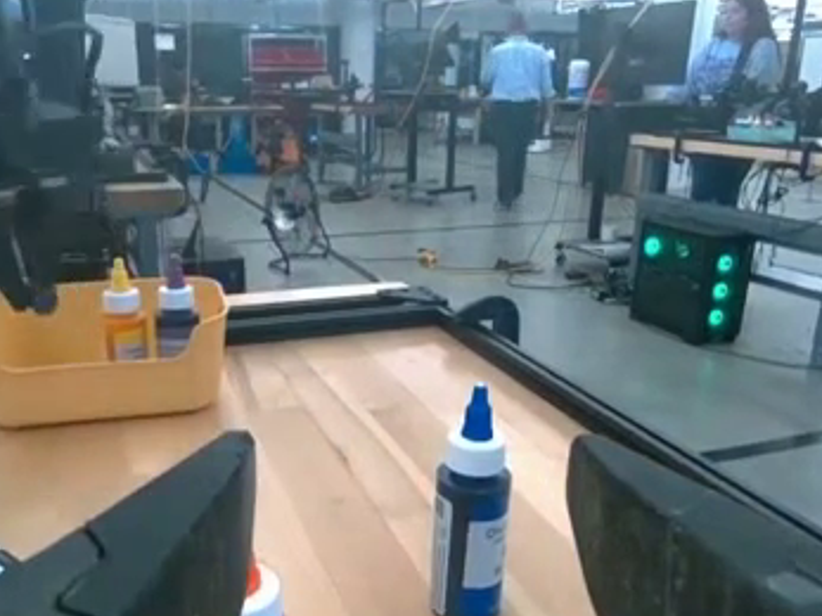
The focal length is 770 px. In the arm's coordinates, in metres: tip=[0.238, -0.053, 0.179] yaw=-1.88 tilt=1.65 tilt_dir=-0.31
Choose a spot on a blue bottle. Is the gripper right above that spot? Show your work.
Blue bottle: at (470, 475)
Spot straight below the gripper: below the picture
Offset right in the picture: about 0.047 m
Offset up in the picture: about 0.224 m
Picture right, in the arm's axes = (cos(yaw), sin(yaw)) = (cos(-1.88), sin(-1.88)) = (-0.304, -0.953)
Picture up, in the arm's axes = (-sin(yaw), cos(yaw)) = (0.953, -0.304)
Move = offset right * picture right + offset up * picture up = 0.047 * (-0.304, -0.953) + 0.224 * (0.953, -0.304) = (0.199, -0.113) m
Goal = tip + move = (0.238, -0.053) + (0.199, -0.113) = (0.437, -0.166) m
Distance to move = sqrt(0.199^2 + (-0.113)^2) = 0.229 m
Lined up (within 0.02 m)? 0.229 >= 0.02, so no
